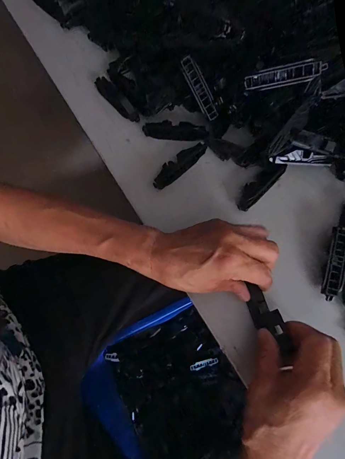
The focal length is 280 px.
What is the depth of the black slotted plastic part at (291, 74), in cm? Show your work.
Edges: (244, 85), (328, 66)
Physical span ~ 9.0 cm
Apparent span = sqrt((328 - 244)**2 + (85 - 66)**2) = 86 px
Depth = focal length * physical span / apparent span = 280 * 9.0 / 86 = 29.3 cm
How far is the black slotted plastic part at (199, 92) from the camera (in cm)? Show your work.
Edges: (184, 57), (215, 119)
Physical span ~ 8.3 cm
Apparent span = sqrt((215 - 184)**2 + (119 - 57)**2) = 69 px
Depth = focal length * physical span / apparent span = 280 * 8.3 / 69 = 33.7 cm
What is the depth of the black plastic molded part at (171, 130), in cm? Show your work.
Edges: (142, 128), (208, 133)
Physical span ~ 8.4 cm
Apparent span = sqrt((208 - 142)**2 + (133 - 128)**2) = 66 px
Depth = focal length * physical span / apparent span = 280 * 8.4 / 66 = 35.6 cm
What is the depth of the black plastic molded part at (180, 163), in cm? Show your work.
Edges: (153, 185), (205, 144)
Physical span ~ 8.1 cm
Apparent span = sqrt((205 - 153)**2 + (185 - 144)**2) = 66 px
Depth = focal length * physical span / apparent span = 280 * 8.1 / 66 = 34.4 cm
